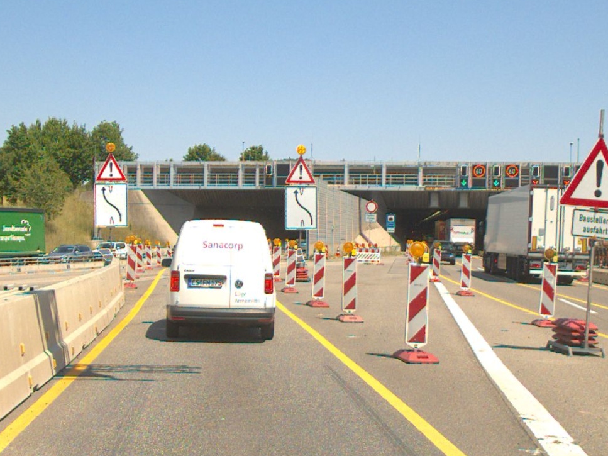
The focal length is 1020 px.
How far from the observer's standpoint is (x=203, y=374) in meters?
11.6

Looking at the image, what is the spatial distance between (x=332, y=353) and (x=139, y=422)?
19.6ft

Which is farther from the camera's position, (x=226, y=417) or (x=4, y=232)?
(x=4, y=232)

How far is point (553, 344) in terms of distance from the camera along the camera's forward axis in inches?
645

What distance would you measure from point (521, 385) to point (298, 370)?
104 inches

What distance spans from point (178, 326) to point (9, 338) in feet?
21.9

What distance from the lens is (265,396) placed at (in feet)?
32.8

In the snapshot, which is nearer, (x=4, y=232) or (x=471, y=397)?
(x=471, y=397)

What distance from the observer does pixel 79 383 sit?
1067 cm

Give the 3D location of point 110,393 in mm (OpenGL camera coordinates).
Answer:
(-1939, -1579, -10077)

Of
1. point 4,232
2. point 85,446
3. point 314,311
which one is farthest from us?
point 4,232

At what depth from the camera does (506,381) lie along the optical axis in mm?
11643

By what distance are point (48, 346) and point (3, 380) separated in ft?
7.86

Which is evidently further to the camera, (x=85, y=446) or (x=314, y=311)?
(x=314, y=311)

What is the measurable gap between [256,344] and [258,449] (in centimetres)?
757

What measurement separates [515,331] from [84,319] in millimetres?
8529

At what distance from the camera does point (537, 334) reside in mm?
18404

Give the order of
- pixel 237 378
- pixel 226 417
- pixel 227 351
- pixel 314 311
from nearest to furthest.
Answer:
pixel 226 417, pixel 237 378, pixel 227 351, pixel 314 311

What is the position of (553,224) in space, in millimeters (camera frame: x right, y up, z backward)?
(10270, 148, -42442)

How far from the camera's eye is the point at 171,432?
26.6ft

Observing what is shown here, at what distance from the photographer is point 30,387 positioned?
31.3 ft

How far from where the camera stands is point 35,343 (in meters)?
10.3

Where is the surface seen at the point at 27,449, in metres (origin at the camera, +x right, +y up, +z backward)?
(-2.01, -1.53, -7.28)
